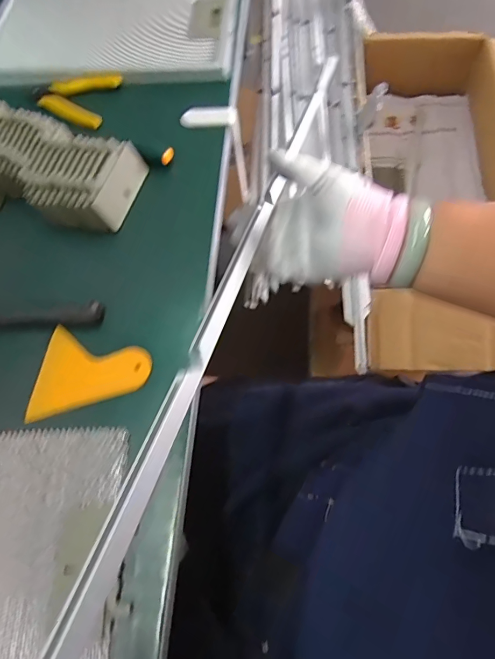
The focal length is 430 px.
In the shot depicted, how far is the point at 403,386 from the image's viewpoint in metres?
0.41

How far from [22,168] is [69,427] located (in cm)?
26.6

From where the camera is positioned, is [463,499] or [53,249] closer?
[463,499]

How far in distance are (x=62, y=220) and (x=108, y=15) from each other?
0.45 meters

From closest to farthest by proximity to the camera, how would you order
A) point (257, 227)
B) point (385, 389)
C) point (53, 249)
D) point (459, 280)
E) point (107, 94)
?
point (459, 280)
point (257, 227)
point (385, 389)
point (53, 249)
point (107, 94)

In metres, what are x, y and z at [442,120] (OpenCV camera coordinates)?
(0.413, -0.443, 0.900)

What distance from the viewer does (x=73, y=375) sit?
0.38 metres

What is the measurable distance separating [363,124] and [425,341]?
37.5 centimetres

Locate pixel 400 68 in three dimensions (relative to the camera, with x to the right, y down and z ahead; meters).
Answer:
(0.327, -0.561, 0.913)

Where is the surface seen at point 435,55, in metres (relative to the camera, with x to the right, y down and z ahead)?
(0.383, -0.561, 0.869)

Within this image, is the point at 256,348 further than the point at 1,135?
Yes

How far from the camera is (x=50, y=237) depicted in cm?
46.7

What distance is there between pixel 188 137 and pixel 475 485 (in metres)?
0.46

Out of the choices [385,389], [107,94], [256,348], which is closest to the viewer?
[385,389]

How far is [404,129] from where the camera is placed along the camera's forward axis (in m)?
0.90

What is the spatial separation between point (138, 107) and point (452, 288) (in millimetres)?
430

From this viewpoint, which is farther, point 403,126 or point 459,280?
point 403,126

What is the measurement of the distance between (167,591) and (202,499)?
12.5 centimetres

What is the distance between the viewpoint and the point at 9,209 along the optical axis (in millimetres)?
486

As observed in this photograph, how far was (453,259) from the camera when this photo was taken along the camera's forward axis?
12.98 inches

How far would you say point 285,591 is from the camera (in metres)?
0.33

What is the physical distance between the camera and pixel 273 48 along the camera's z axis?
75.6cm

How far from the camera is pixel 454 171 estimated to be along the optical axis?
86.2 cm
